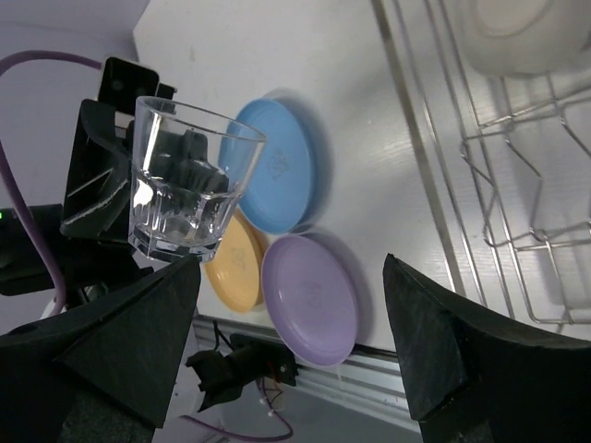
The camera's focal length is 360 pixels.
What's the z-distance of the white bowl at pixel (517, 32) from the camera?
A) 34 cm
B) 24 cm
B
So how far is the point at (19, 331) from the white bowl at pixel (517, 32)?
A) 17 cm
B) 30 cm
B
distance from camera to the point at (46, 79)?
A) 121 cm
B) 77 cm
B
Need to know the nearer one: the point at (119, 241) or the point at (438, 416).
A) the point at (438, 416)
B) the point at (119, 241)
A
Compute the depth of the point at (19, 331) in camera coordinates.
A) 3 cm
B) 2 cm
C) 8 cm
C
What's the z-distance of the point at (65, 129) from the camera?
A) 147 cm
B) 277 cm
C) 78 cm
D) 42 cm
C
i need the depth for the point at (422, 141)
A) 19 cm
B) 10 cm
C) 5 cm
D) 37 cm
D
